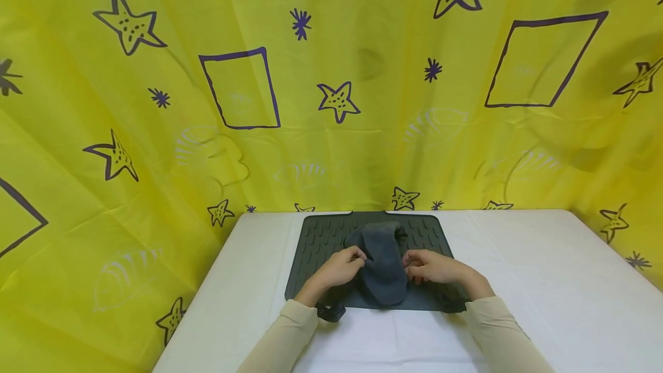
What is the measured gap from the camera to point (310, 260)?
635 millimetres

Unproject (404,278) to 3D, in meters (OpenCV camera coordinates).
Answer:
(0.164, 0.217, 0.524)

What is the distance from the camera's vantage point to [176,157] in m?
0.604

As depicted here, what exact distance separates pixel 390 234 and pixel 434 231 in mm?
196

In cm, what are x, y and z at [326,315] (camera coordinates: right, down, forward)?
(-0.1, 26.8, 45.9)

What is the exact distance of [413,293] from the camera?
1.685ft

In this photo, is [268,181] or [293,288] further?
[268,181]

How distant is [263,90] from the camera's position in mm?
522

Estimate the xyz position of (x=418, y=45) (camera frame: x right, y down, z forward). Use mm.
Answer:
(173, -299, 466)

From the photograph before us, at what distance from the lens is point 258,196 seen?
0.778 metres

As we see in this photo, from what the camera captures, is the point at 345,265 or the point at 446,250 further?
the point at 446,250

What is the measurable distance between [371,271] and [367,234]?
0.296ft

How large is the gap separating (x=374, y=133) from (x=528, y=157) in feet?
1.286

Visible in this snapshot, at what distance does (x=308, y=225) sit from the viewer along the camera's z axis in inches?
29.26

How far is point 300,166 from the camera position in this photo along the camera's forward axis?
2.203 feet

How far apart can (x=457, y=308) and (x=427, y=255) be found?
0.111 metres

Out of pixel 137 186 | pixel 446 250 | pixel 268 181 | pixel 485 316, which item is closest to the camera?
pixel 485 316

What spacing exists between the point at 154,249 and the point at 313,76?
51.7 centimetres

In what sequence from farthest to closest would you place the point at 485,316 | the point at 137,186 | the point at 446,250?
the point at 446,250, the point at 137,186, the point at 485,316

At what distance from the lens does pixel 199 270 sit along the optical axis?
2.059ft

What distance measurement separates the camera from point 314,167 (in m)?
0.683

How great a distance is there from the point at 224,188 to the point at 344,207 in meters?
0.379

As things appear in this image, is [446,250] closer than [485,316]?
No
